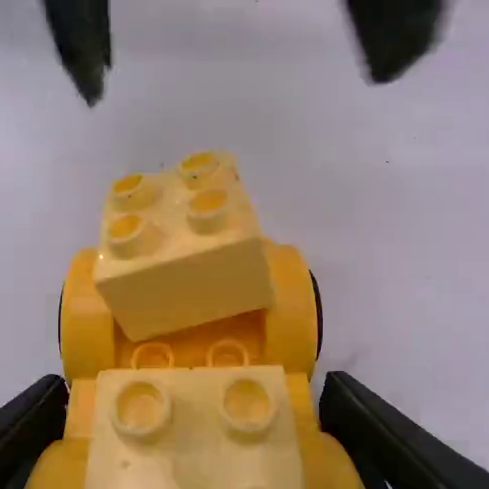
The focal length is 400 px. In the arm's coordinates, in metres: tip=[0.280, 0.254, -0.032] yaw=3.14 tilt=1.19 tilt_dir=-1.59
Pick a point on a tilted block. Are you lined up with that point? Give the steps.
Tilted block: at (181, 289)
Where the gripper would land if lowered vertically: (196, 395)
Gap right in the image ≈ -0.003 m
Gap up in the image ≈ 0.007 m
Image right, in the arm's axes = (cos(yaw), sin(yaw)) = (cos(3.14), sin(3.14)) = (-1.000, 0.002)
Image up, in the arm's axes = (-sin(yaw), cos(yaw)) = (-0.002, -1.000)
Move = gap right × image right + gap up × image up = -0.003 × (-1.000, 0.002) + 0.007 × (-0.002, -1.000) = (0.003, -0.007) m
Target = tip + move = (0.280, 0.254) + (0.003, -0.007) = (0.283, 0.247) m
Length of the move = √(0.003² + (-0.007)²) = 0.008 m
Lined up (within 0.02 m)? 0.008 < 0.02, so yes
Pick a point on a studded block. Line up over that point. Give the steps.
Studded block: at (193, 439)
Where the gripper would land if lowered vertically: (196, 395)
Gap right in the image ≈ -0.001 m
Gap up in the image ≈ -0.018 m
Image right, in the arm's axes = (cos(yaw), sin(yaw)) = (cos(3.14), sin(3.14)) = (-1.000, 0.002)
Image up, in the arm's axes = (-sin(yaw), cos(yaw)) = (-0.002, -1.000)
Move = gap right × image right + gap up × image up = -0.001 × (-1.000, 0.002) + (-0.018) × (-0.002, -1.000) = (0.001, 0.018) m
Target = tip + move = (0.280, 0.254) + (0.001, 0.018) = (0.281, 0.272) m
Length of the move = √(0.001² + 0.018²) = 0.018 m
Lined up before moving (within 0.02 m)? 0.018 < 0.02, so yes
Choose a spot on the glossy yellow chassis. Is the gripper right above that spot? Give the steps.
Glossy yellow chassis: at (87, 331)
Where the gripper would land if lowered vertically: (196, 395)
Gap right in the image ≈ -0.022 m
Gap up in the image ≈ 0.004 m
Image right, in the arm's axes = (cos(yaw), sin(yaw)) = (cos(3.14), sin(3.14)) = (-1.000, 0.002)
Image up, in the arm's axes = (-sin(yaw), cos(yaw)) = (-0.002, -1.000)
Move = gap right × image right + gap up × image up = -0.022 × (-1.000, 0.002) + 0.004 × (-0.002, -1.000) = (0.022, -0.004) m
Target = tip + move = (0.280, 0.254) + (0.022, -0.004) = (0.302, 0.250) m
Length of the move = √(0.022² + (-0.004)²) = 0.022 m
Lined up (within 0.02 m)? 0.022 ≥ 0.02, so no
